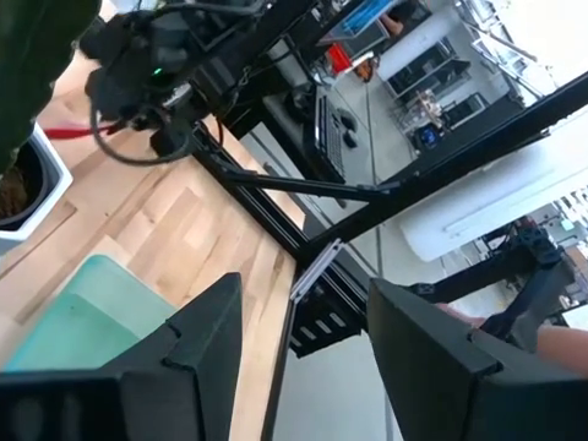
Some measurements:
<question>Could you work out the distance between the surface at (x=36, y=48) and the surface at (x=169, y=125)? Roughly is fine.</question>
<answer>approximately 30 cm</answer>
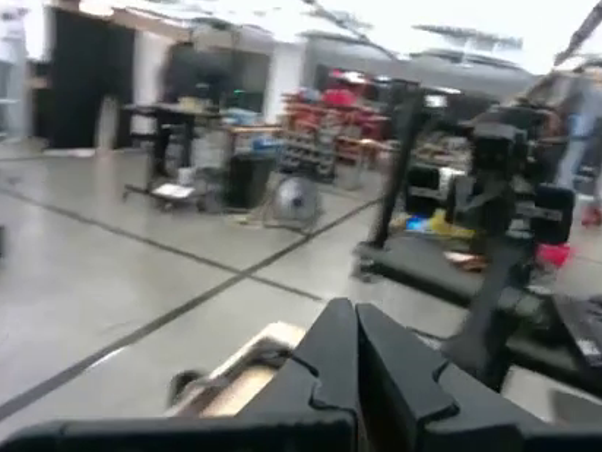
<question>Could you work out the distance between the surface at (x=233, y=343) and the surface at (x=361, y=117)? Roughly is fine.</question>
<answer>approximately 292 cm</answer>
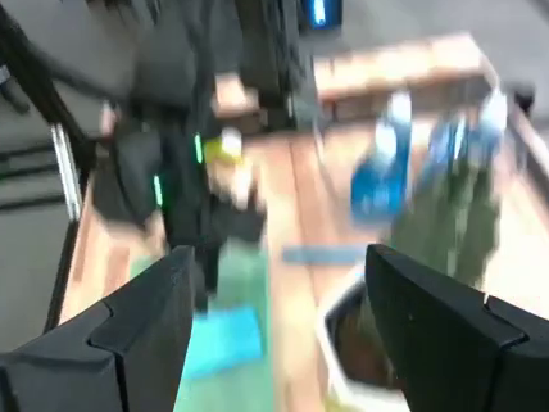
<question>Could you work out the distance between the surface at (x=530, y=343) and the surface at (x=357, y=236)? Roughly is fine.</question>
<answer>approximately 57 cm</answer>
